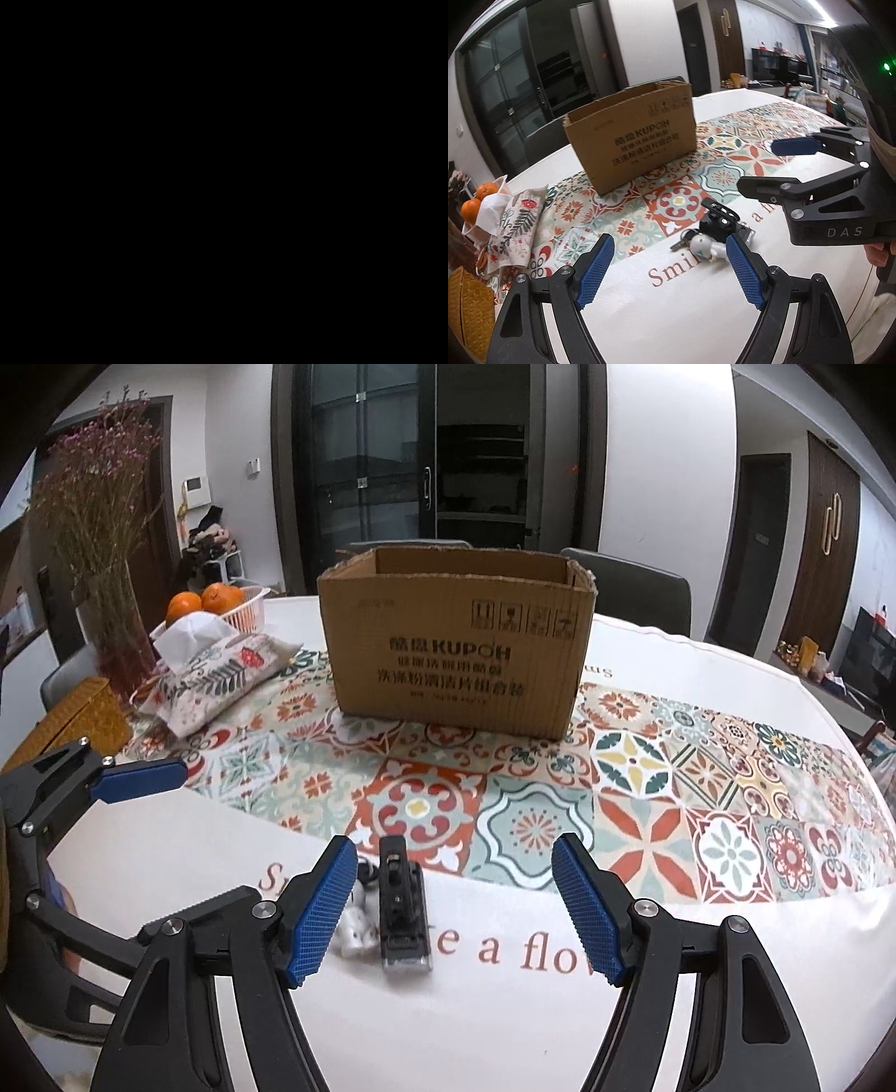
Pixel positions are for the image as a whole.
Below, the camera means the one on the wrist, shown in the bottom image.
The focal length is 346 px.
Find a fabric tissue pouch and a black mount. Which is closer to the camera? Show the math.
Fabric tissue pouch: pixel (216, 686), depth ≈ 33.8 cm
Black mount: pixel (402, 911), depth ≈ 16.9 cm
Comparison: 16.9 < 33.8
Closer: black mount
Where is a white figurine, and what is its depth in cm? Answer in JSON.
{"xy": [356, 927], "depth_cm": 16.9}
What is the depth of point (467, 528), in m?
2.882
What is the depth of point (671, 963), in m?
0.051
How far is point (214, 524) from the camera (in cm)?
130.3
